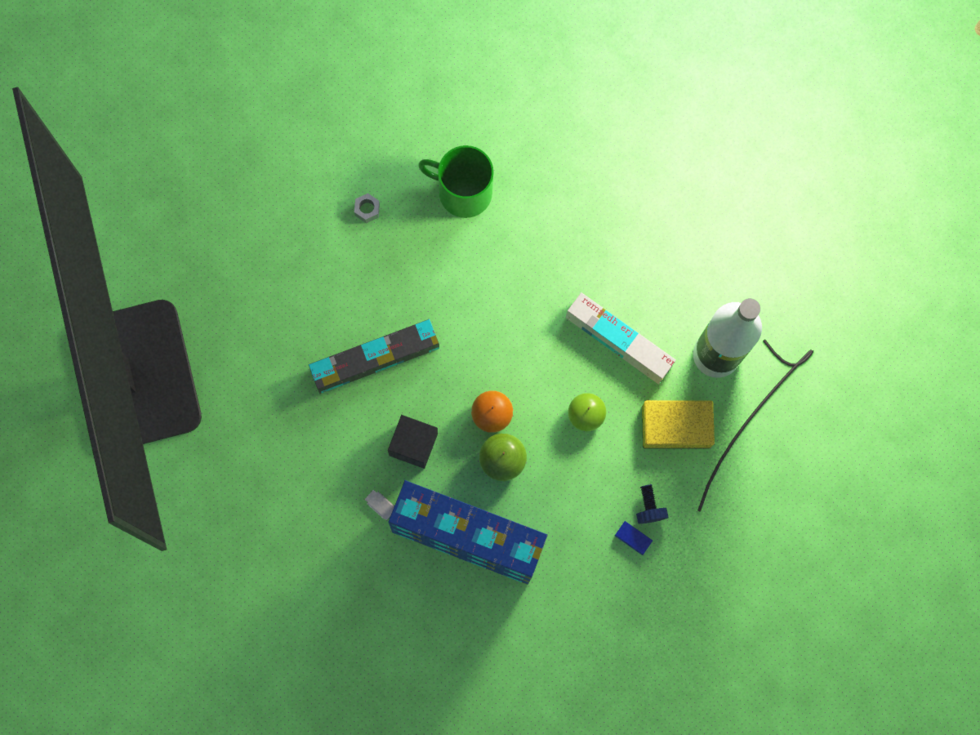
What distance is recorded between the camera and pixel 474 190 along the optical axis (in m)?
2.605

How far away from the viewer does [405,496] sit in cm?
235.2

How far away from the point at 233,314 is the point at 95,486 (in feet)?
1.127

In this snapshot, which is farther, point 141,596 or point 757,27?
point 757,27

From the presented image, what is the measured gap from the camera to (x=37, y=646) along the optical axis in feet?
8.023

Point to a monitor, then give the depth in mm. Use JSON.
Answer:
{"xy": [98, 347], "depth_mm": 2213}

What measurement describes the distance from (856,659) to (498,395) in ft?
2.238

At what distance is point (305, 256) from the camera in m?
2.581

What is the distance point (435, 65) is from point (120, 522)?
1.002 metres

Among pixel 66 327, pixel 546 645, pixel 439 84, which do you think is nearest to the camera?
pixel 66 327

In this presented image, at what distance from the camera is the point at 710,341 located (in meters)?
2.400

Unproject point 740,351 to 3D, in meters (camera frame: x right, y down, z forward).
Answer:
(0.369, -0.023, 2.369)

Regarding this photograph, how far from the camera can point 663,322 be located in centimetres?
256.9

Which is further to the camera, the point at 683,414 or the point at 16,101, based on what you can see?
the point at 683,414

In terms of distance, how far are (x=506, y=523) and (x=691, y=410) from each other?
36.6cm

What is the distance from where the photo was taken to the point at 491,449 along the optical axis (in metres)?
2.457

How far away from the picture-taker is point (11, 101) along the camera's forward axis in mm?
2626

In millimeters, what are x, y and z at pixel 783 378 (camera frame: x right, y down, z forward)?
(466, 18, 2548)

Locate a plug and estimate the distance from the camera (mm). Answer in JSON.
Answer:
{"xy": [380, 505], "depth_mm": 2490}
